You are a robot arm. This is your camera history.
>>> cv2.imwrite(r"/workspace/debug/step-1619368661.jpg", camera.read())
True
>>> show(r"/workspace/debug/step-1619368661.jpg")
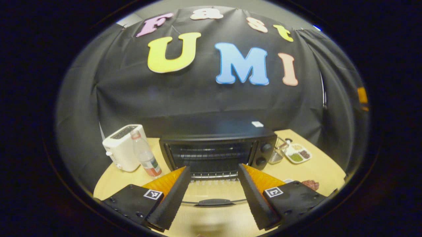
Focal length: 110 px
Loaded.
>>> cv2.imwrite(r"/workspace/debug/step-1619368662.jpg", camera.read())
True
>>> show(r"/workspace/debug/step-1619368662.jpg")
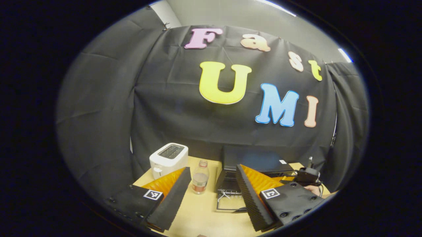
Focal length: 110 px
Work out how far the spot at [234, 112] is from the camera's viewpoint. 26.9 inches
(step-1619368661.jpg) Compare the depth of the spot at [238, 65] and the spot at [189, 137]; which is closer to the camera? the spot at [189, 137]
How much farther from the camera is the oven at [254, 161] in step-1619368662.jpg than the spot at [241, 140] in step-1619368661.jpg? 6.2 inches
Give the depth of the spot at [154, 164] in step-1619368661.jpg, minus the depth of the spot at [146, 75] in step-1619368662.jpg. -14.6 inches
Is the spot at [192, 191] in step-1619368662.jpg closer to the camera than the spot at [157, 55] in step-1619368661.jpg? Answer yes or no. yes
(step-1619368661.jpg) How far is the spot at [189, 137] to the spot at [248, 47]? 26.7 inches
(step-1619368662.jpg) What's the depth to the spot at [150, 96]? 26.7 inches
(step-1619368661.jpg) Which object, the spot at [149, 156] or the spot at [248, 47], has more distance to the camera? the spot at [248, 47]
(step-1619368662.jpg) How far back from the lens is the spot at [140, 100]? 26.7 inches
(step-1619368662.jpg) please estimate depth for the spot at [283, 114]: 26.1 inches
